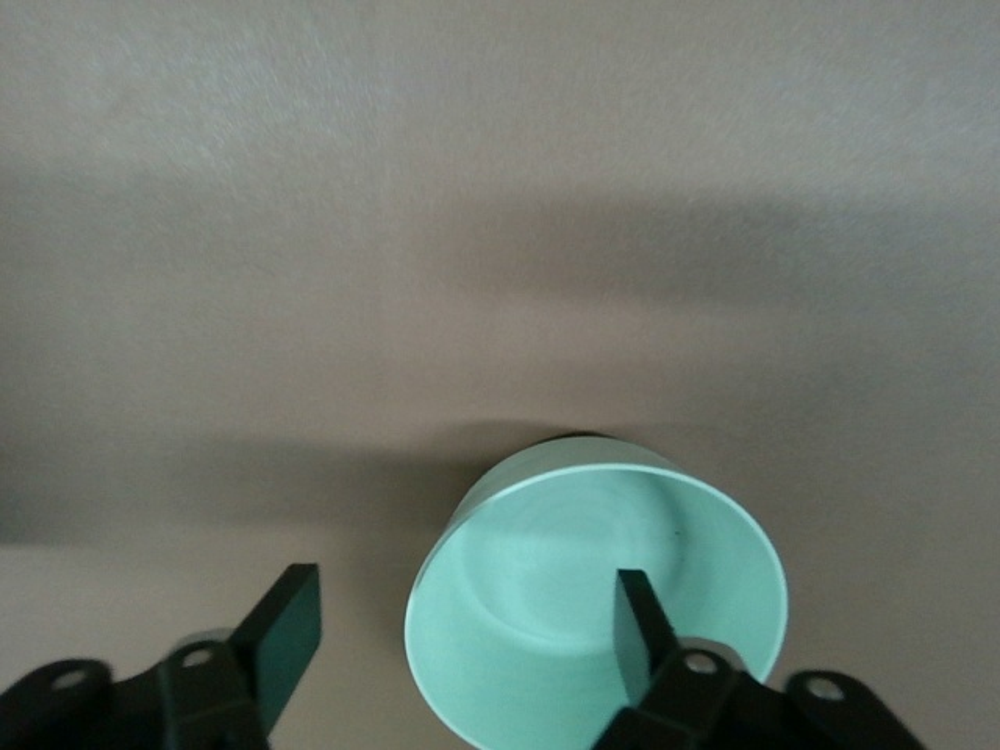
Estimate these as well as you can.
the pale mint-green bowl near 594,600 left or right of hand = right
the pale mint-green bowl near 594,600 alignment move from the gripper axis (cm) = 5 to the right / 3 down
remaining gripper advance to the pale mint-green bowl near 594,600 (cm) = 7
